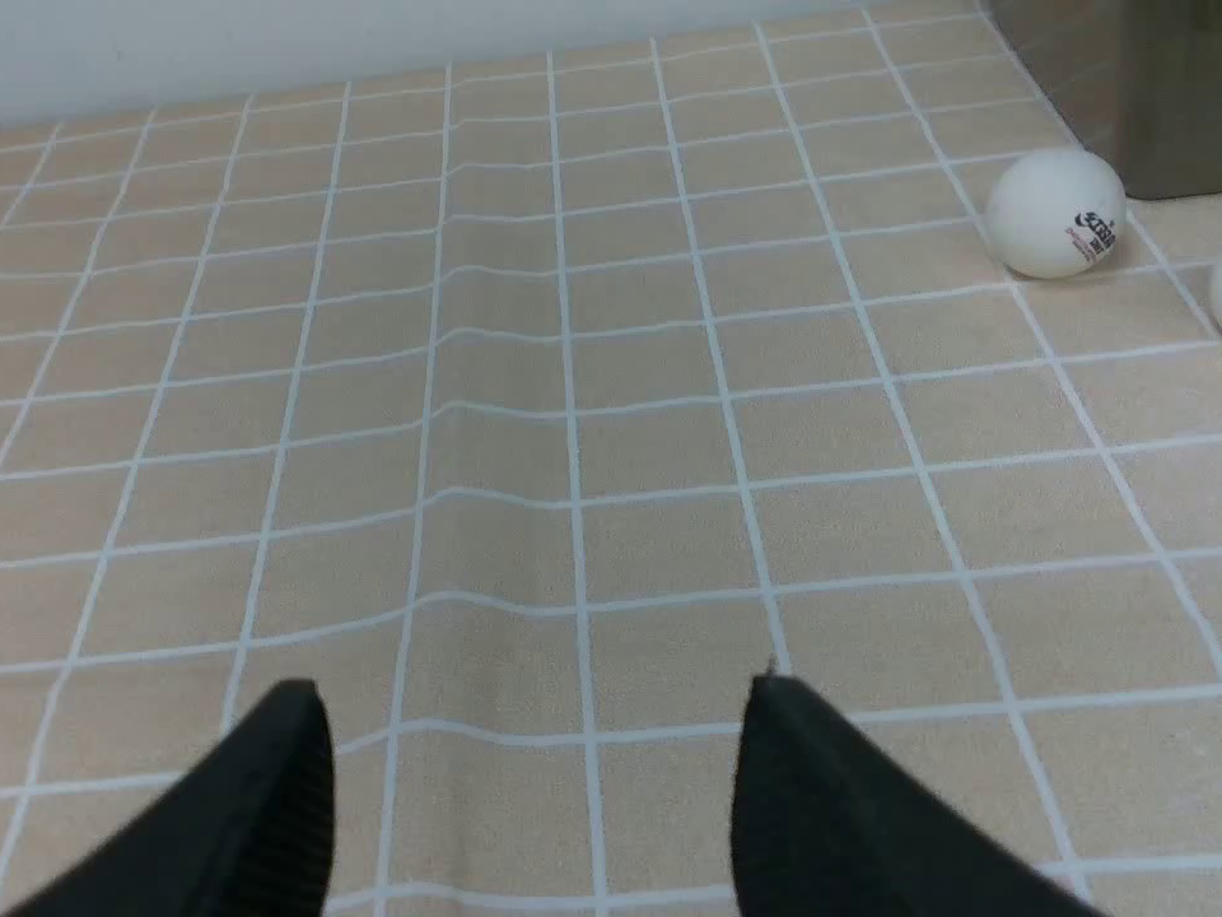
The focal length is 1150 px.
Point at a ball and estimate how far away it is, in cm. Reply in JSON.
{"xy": [1055, 212], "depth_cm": 35.1}
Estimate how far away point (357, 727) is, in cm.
28.6
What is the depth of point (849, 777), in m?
0.09
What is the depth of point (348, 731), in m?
0.29
